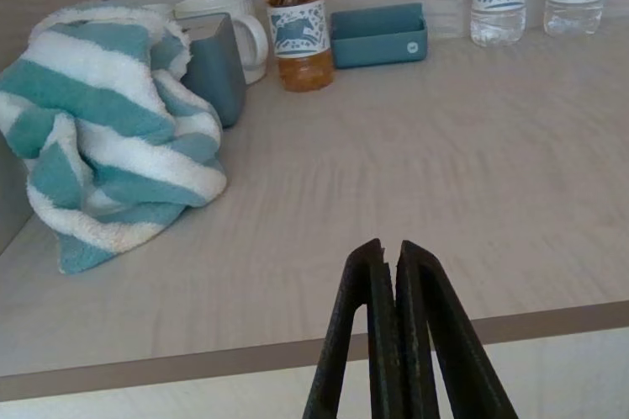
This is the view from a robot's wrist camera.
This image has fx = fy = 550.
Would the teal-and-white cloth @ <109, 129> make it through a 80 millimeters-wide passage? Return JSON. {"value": false}
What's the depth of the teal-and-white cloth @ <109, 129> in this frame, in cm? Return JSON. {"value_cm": 40.0}
